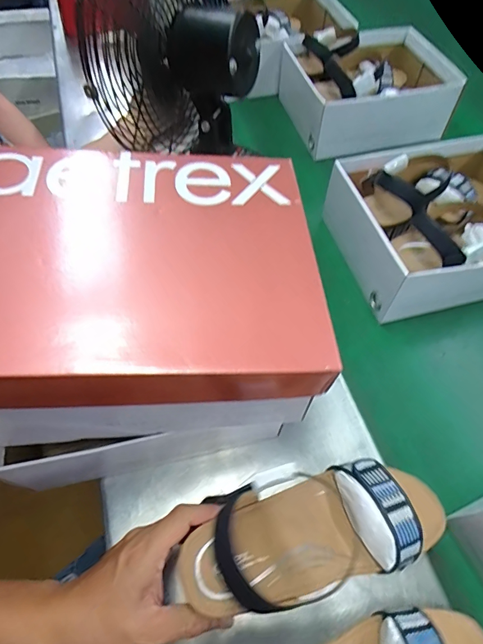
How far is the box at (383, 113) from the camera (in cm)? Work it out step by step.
Endpoints: (282, 106), (464, 76)
Real span: about 34.0 cm
Span in the image = sqrt((464 - 282)^2 + (106 - 76)^2) = 184 px
Focal length: about 390 px
Distance from the camera = focal length * real span / span in the image = 390 * 34.0 / 184 = 72.1 cm
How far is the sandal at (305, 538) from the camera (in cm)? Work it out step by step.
Endpoints: (163, 576), (441, 504)
Real span: about 23.3 cm
Span in the image = sqrt((441 - 163)^2 + (576 - 504)^2) = 287 px
Distance from the camera = focal length * real span / span in the image = 390 * 23.3 / 287 = 31.7 cm
